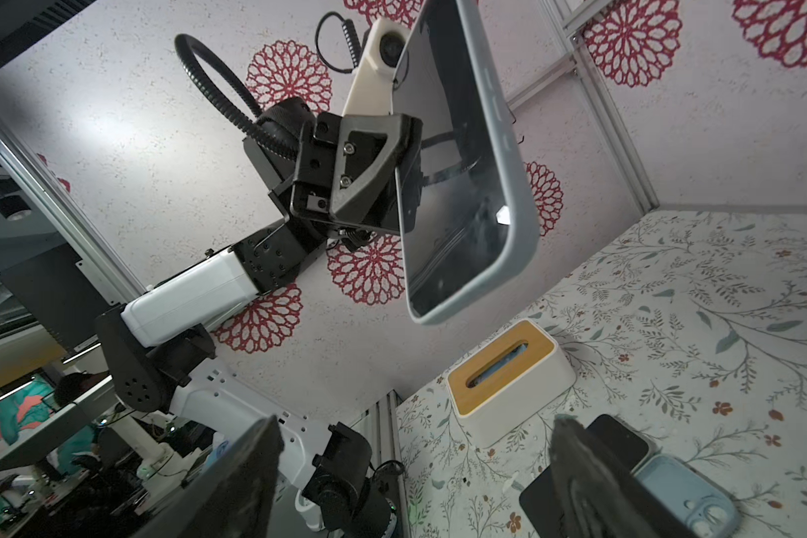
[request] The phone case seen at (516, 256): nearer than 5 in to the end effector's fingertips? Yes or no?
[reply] yes
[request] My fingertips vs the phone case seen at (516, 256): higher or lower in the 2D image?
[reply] lower
